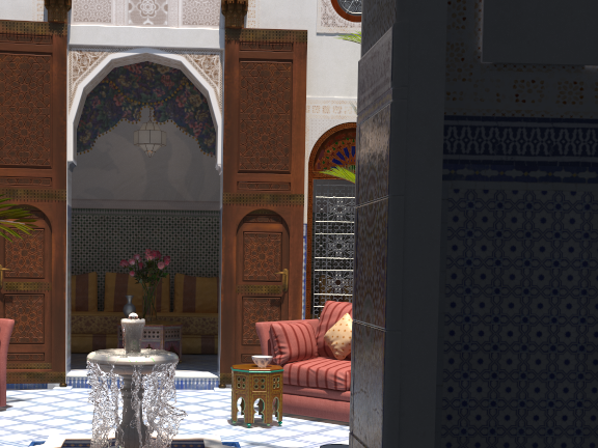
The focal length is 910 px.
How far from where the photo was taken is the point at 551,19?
1922mm

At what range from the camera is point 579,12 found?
6.34 ft

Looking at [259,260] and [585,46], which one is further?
[259,260]

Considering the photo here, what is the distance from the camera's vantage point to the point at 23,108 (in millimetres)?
6192

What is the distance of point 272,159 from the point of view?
21.2 feet

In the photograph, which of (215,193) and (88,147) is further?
(215,193)

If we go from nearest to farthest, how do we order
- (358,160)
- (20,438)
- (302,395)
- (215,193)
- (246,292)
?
(358,160)
(20,438)
(302,395)
(246,292)
(215,193)

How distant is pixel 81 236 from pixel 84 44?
8.71 ft

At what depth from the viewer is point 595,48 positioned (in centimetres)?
193

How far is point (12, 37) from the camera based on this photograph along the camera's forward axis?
20.3ft

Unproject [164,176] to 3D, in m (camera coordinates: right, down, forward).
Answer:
(-1.28, -0.45, 8.68)

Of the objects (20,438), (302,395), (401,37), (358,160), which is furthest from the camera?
(302,395)

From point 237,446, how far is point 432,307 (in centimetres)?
301

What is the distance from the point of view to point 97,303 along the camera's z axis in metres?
8.34

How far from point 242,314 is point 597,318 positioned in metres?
4.60

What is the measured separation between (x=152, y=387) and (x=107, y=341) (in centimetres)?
419

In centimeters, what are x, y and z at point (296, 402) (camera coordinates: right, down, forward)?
(-1, 105, 528)

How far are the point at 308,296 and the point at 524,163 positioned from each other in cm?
465

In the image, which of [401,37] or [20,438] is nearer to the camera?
[401,37]

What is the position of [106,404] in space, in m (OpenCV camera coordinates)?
(-0.83, 0.78, 3.82)

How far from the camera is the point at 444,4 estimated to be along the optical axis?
160 centimetres

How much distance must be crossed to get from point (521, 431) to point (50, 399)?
4.37 m

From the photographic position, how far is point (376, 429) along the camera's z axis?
1613 millimetres
